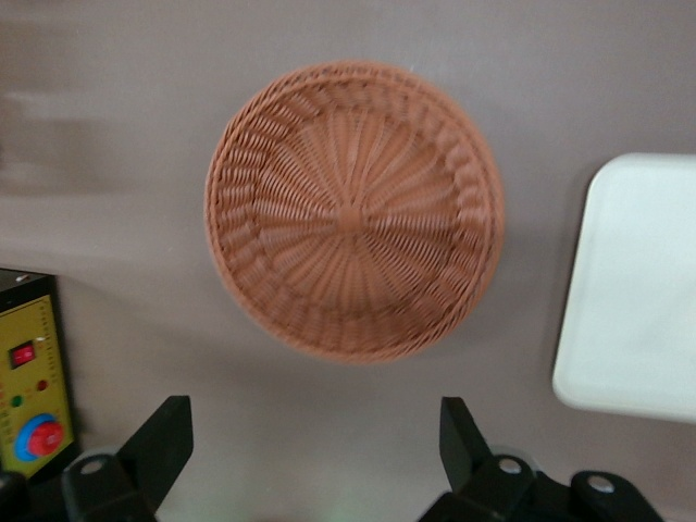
> Would the gripper have to move left or right to meet the basket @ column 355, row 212?
(A) left (B) right
(B) right
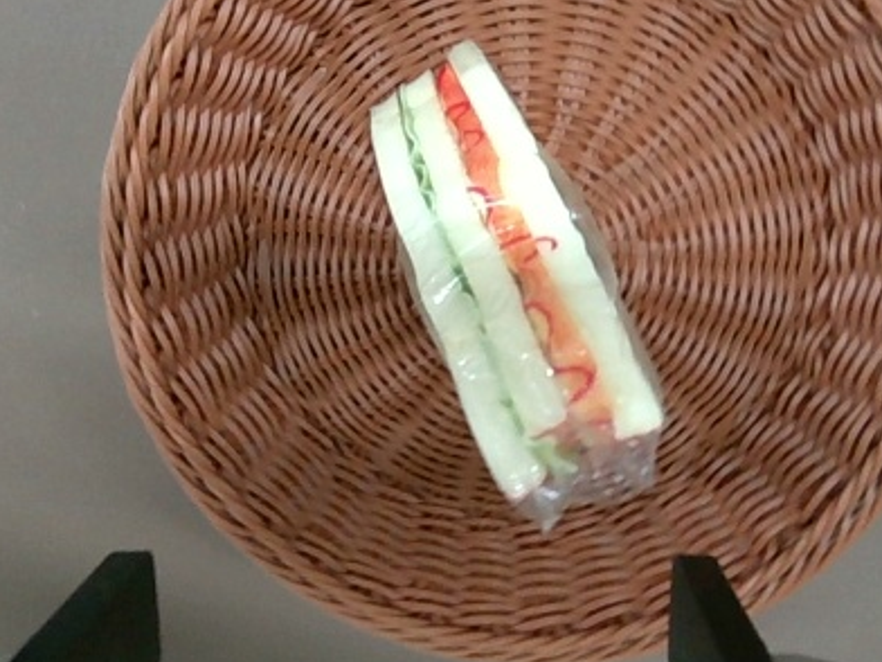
> Would the gripper have to move left or right to meet the basket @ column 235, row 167?
(A) right (B) left
(B) left
